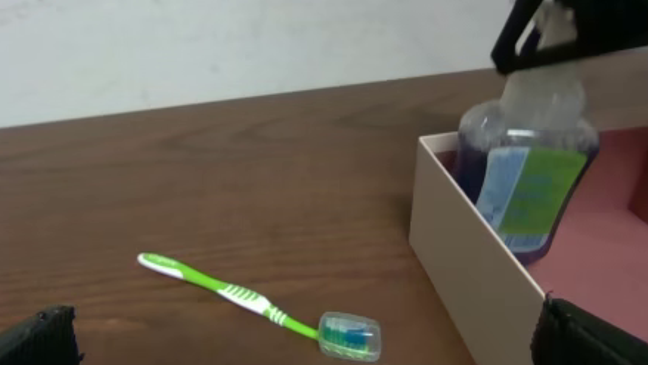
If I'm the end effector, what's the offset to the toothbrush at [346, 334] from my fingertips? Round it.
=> To get to the toothbrush at [346, 334]: 3 cm to the right, 14 cm down and 13 cm forward.
